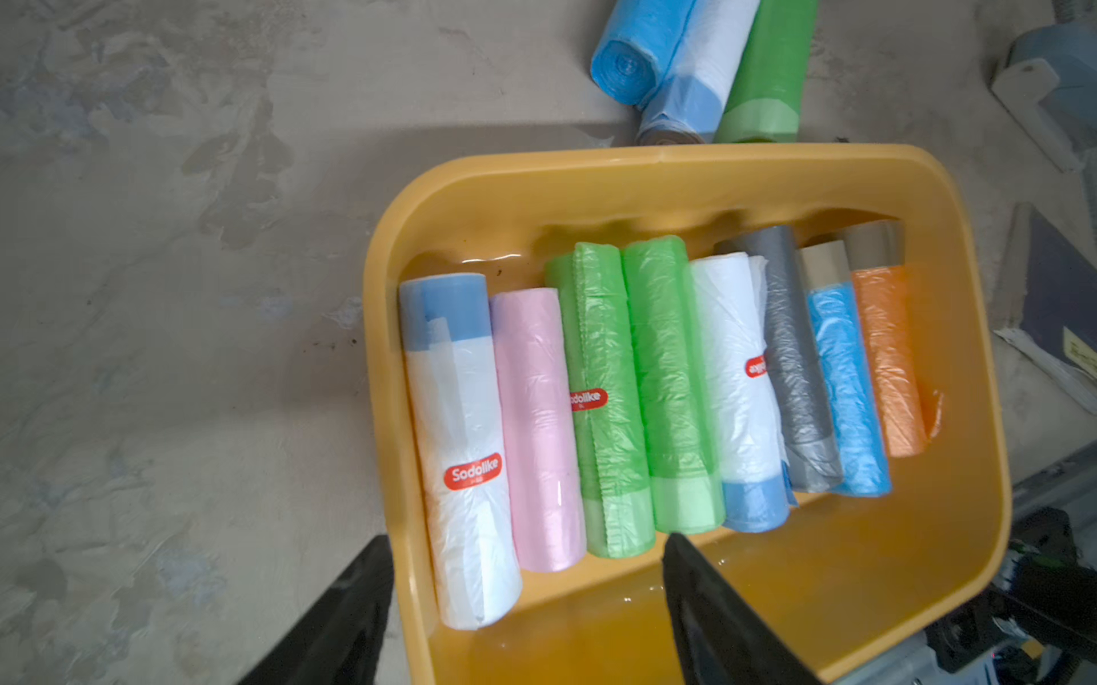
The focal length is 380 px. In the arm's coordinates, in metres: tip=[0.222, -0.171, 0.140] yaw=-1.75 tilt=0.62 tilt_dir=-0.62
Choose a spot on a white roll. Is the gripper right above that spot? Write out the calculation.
White roll: pixel (464, 451)
Going straight down, the gripper lands at: (479, 469)
Offset right in the picture ≈ -0.007 m
Offset up in the picture ≈ 0.008 m
Picture right, in the arm's axes = (cos(yaw), sin(yaw)) = (cos(-1.75), sin(-1.75)) = (-0.178, -0.984)
Picture up, in the arm's axes = (-sin(yaw), cos(yaw)) = (0.984, -0.178)
Move = offset right × picture right + offset up × picture up = -0.007 × (-0.178, -0.984) + 0.008 × (0.984, -0.178) = (0.009, 0.005) m
Target = tip + move = (0.222, -0.171) + (0.009, 0.005) = (0.231, -0.166) m
Distance to move = √(0.009² + 0.005²) = 0.010 m
Lined up (within 0.02 m)? 0.010 < 0.02, so yes
